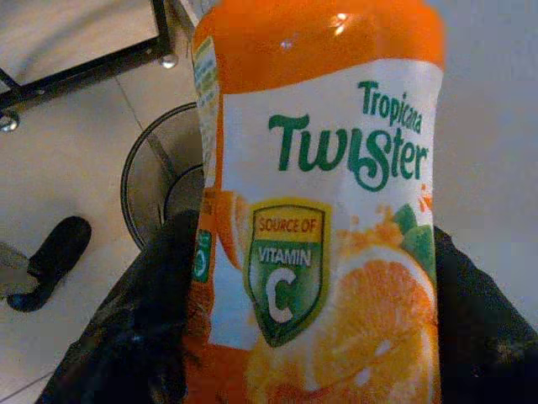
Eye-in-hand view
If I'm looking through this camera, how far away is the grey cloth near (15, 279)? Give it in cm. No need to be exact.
57
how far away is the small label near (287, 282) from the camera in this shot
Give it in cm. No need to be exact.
6
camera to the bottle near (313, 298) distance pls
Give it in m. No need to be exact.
0.06
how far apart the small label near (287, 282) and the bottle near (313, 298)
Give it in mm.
5
